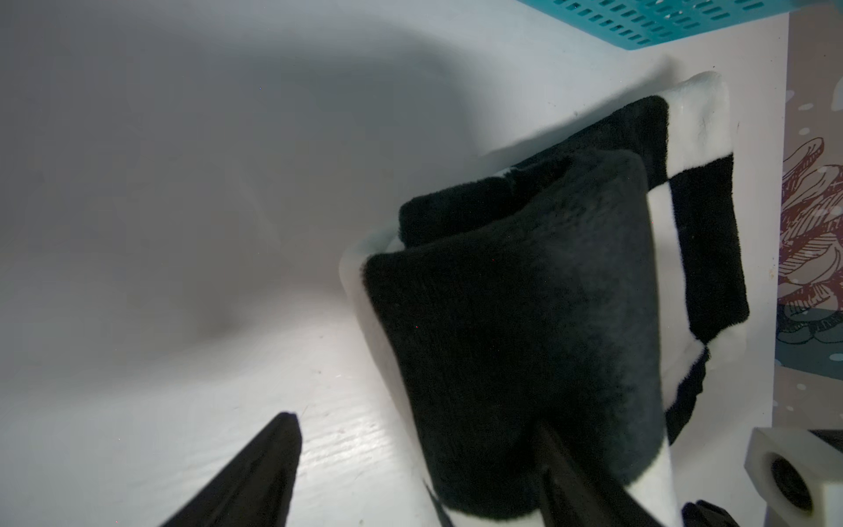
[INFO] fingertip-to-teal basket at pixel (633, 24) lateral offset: 137 mm right
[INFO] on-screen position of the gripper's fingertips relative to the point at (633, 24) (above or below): below
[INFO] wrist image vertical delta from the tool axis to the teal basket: 128 mm up
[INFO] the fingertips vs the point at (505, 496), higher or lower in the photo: higher
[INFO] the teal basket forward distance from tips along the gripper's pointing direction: 167 mm
